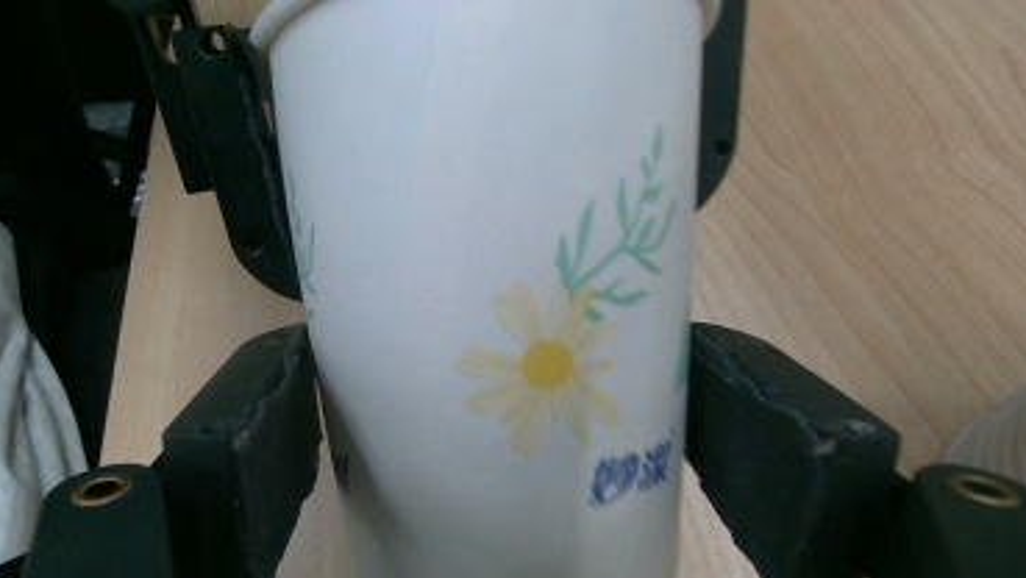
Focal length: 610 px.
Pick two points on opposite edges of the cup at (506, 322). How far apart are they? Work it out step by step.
Actual size: about 5.2 cm
Opposite edges: (310, 322), (688, 322)
Size in the image = 688 - 310 = 378 px
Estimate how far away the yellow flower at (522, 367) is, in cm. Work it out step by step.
Actual size: about 1.9 cm
Opposite edges: (463, 372), (610, 362)
Size in the image = sqrt((610 - 463)^2 + (372 - 362)^2) = 147 px
Depth = focal length * actual size / size in the image = 610 * 1.9 / 147 = 7.9 cm
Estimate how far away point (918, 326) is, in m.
0.18
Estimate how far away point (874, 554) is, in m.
0.07
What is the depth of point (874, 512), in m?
0.07
